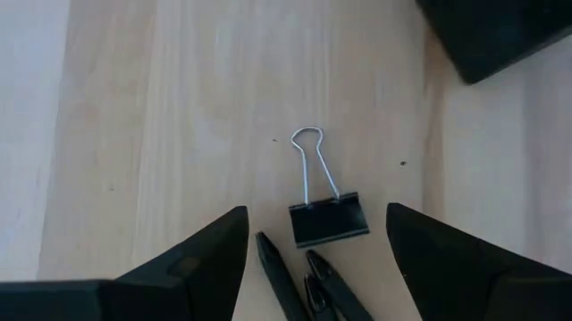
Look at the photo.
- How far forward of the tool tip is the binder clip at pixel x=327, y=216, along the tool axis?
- 25 mm.
